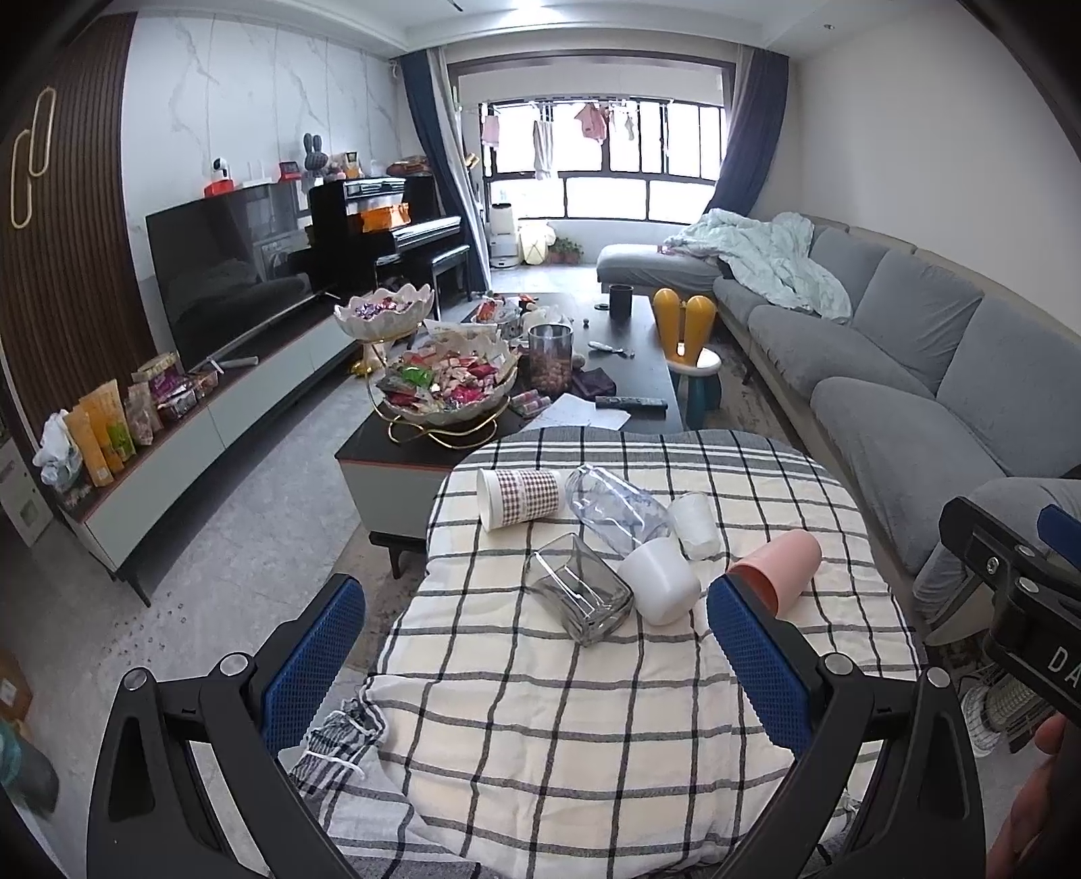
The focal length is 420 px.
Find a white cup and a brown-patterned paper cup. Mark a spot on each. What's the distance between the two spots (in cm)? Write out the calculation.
White cup: at (662, 581), depth ≈ 35.2 cm
Brown-patterned paper cup: at (508, 495), depth ≈ 44.8 cm
Gap across the image ≈ 16.0 cm
Depth gap = 44.8 − 35.2 = 9.6 cm
Distance = √(gap across the image² + depth gap²) = √(16.0² + 9.6²) = 18.7 cm
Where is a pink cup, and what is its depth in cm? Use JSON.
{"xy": [778, 568], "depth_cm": 33.0}
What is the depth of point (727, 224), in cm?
227.9
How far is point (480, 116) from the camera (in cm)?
316.7
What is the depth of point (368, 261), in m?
2.08
